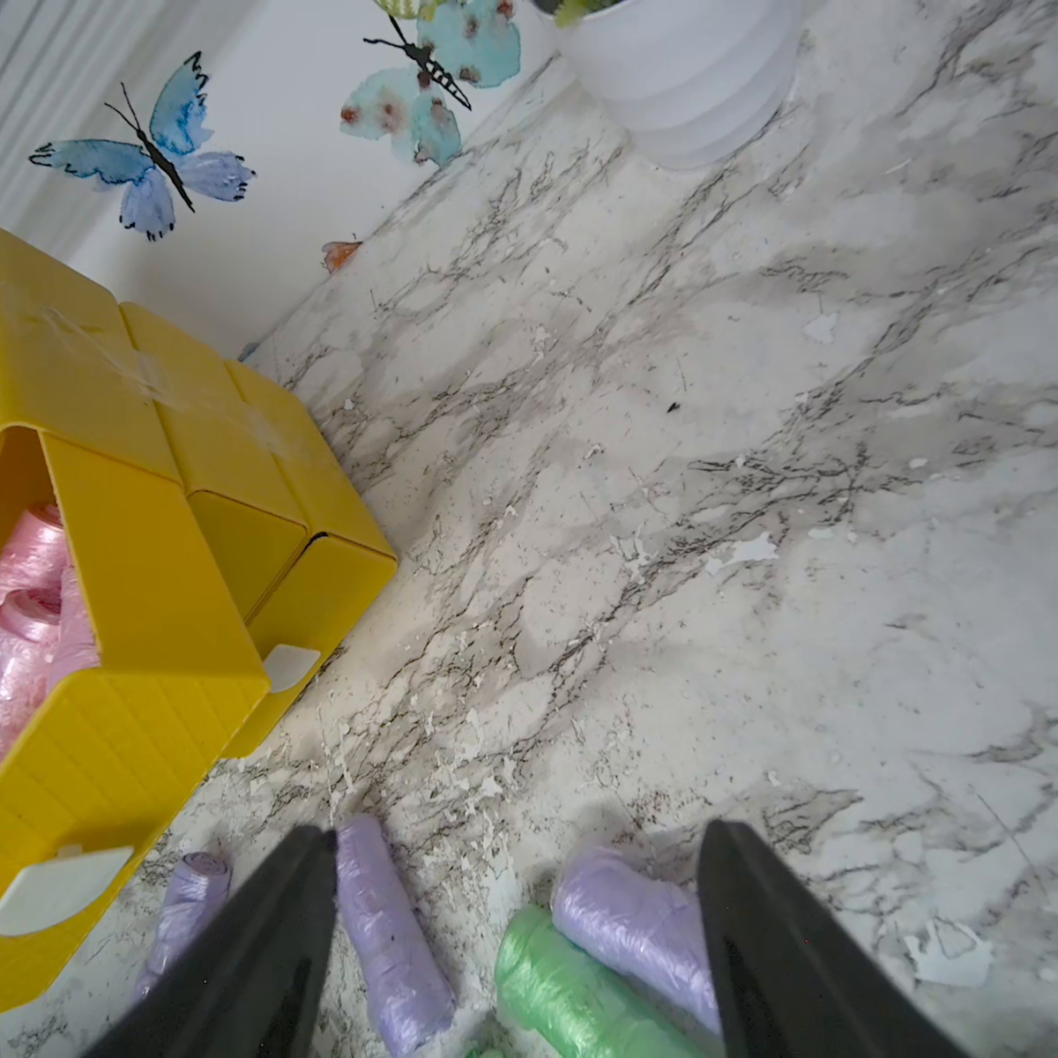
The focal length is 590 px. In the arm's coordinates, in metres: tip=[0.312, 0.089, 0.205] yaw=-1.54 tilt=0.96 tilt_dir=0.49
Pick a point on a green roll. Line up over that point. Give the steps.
Green roll: pixel (564, 994)
Spot straight below the gripper: (759, 804)
Error right in the picture ≈ -0.081 m
Error up in the picture ≈ -0.070 m
Picture right, in the arm's axes = (cos(yaw), sin(yaw)) = (cos(-1.54), sin(-1.54)) = (0.031, -1.000)
Picture up, in the arm's axes = (-sin(yaw), cos(yaw)) = (1.000, 0.031)
Move = error right · picture right + error up · picture up = -0.081 · (0.031, -1.000) + (-0.070) · (1.000, 0.031) = (-0.073, 0.079) m
Target = tip + move = (0.312, 0.089) + (-0.073, 0.079) = (0.239, 0.168) m
Distance to move = √((-0.073)² + 0.079²) = 0.108 m
Lined up already (within 0.02 m)? 0.108 ≥ 0.02, so no
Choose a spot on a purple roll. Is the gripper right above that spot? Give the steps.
Purple roll: pixel (629, 916)
Spot straight below the gripper: (759, 804)
Error right in the picture ≈ -0.049 m
Error up in the picture ≈ -0.040 m
Picture right, in the arm's axes = (cos(yaw), sin(yaw)) = (cos(-1.54), sin(-1.54)) = (0.031, -1.000)
Picture up, in the arm's axes = (-sin(yaw), cos(yaw)) = (1.000, 0.031)
Move = error right · picture right + error up · picture up = -0.049 · (0.031, -1.000) + (-0.040) · (1.000, 0.031) = (-0.042, 0.048) m
Target = tip + move = (0.312, 0.089) + (-0.042, 0.048) = (0.270, 0.137) m
Distance to move = √((-0.042)² + 0.048²) = 0.064 m
Lined up (within 0.02 m)? 0.064 ≥ 0.02, so no
